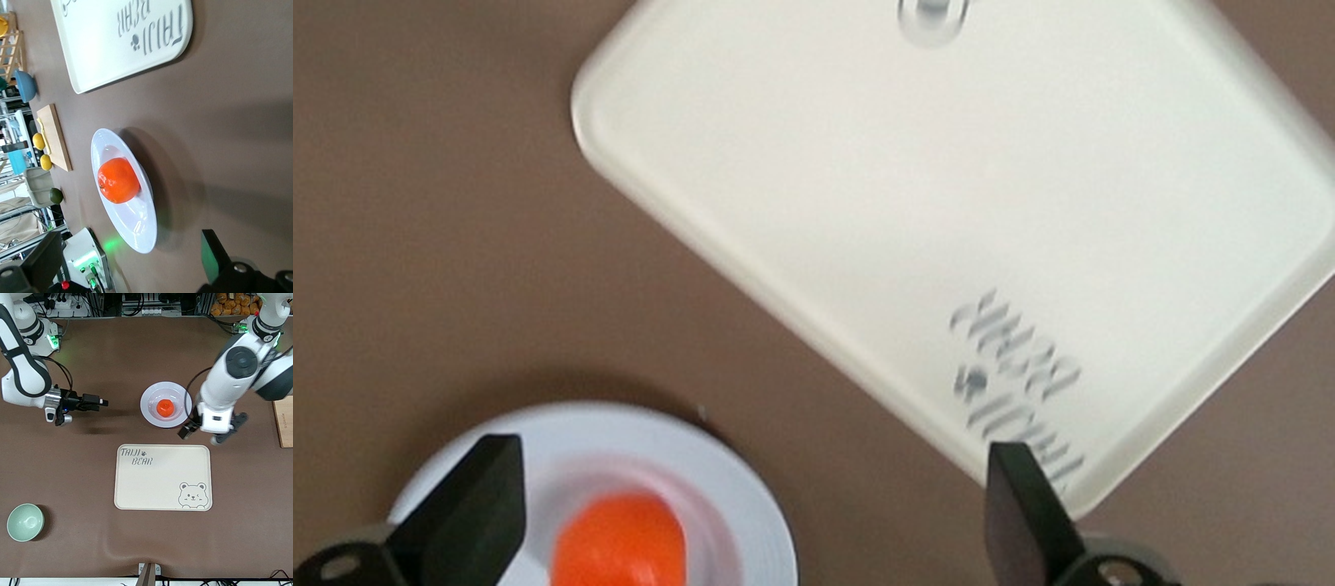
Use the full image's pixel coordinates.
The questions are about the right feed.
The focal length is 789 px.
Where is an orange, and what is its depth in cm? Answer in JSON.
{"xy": [620, 570], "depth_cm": 39.6}
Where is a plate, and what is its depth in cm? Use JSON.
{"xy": [741, 532], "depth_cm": 42.3}
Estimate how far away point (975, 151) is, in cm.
41.1
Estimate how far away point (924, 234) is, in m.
0.418
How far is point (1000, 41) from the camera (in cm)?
40.1
